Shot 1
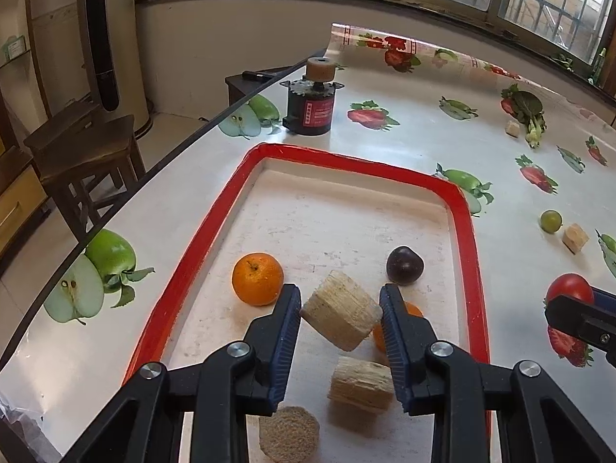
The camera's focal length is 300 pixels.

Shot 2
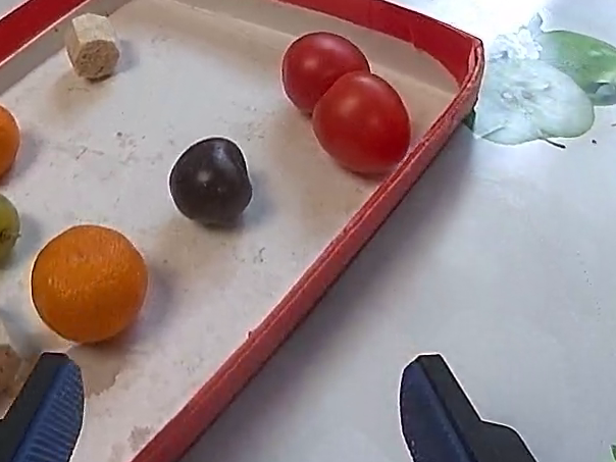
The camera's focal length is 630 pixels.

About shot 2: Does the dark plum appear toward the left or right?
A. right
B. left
B. left

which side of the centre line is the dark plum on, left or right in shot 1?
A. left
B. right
B. right

